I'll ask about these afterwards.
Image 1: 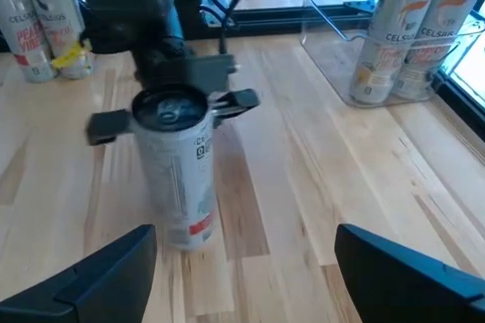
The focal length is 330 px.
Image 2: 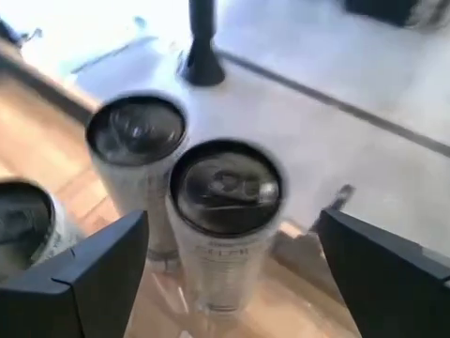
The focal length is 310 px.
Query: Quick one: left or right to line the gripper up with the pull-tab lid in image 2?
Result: left
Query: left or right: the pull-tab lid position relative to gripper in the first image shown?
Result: left
